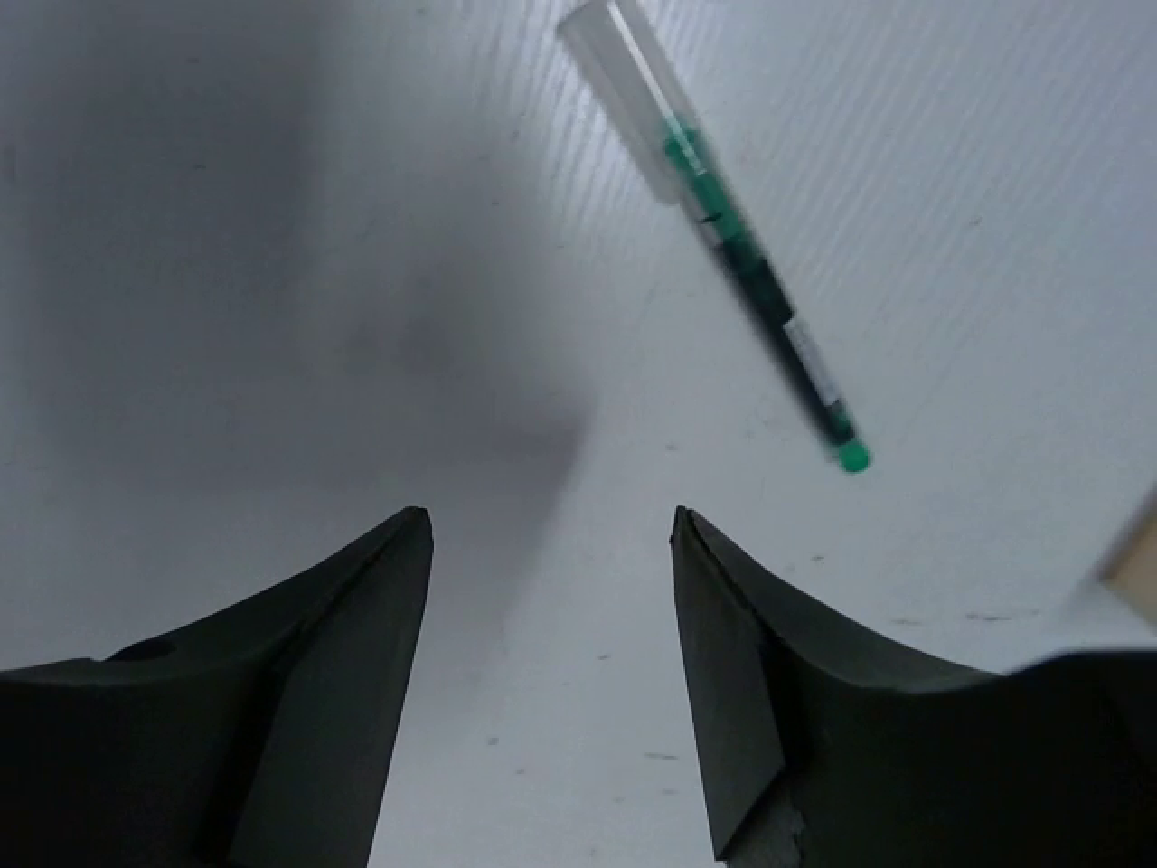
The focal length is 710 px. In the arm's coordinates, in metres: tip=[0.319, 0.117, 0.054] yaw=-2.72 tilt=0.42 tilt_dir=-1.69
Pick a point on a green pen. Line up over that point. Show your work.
Green pen: pixel (608, 35)
Going straight down, the gripper lands at: (519, 429)
Error right in the image: about 0.021 m
Error up in the image: about 0.090 m
Image right, in the arm's axes = (cos(yaw), sin(yaw)) = (cos(-2.72), sin(-2.72)) = (-0.912, -0.409)
Image up, in the arm's axes = (-sin(yaw), cos(yaw)) = (0.409, -0.912)
Move = error right * image right + error up * image up = 0.021 * (-0.912, -0.409) + 0.090 * (0.409, -0.912) = (0.018, -0.091) m
Target = tip + move = (0.319, 0.117) + (0.018, -0.091) = (0.337, 0.026) m
Distance to move = sqrt(0.018^2 + (-0.091)^2) = 0.093 m
Lined up before the move (within 0.02 m)? 0.093 >= 0.02, so no
